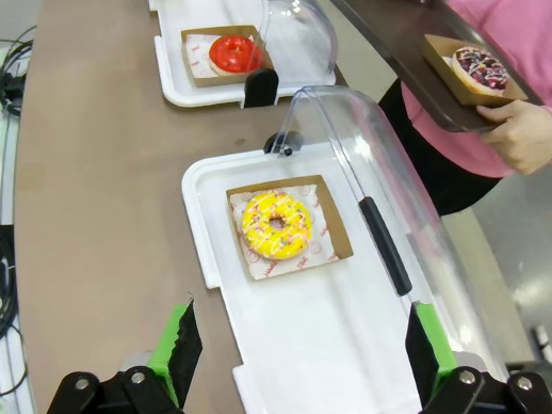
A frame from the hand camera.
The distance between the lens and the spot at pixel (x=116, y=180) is 0.520 m.
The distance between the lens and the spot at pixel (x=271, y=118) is 0.625 m.
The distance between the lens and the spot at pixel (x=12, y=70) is 0.720 m.
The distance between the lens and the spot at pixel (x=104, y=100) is 0.579 m.
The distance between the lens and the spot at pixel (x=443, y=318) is 0.324 m.
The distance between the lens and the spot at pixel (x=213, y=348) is 0.443 m.
